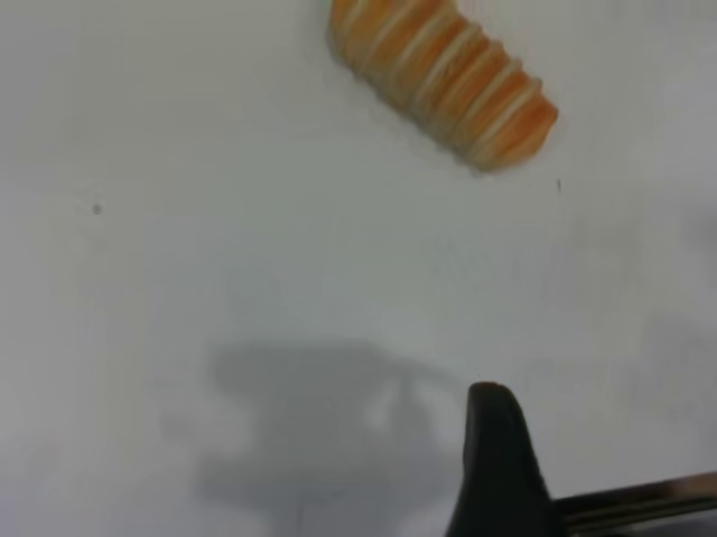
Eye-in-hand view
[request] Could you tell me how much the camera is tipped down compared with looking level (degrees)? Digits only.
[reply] 82
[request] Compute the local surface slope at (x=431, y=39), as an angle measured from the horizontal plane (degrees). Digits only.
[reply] 3
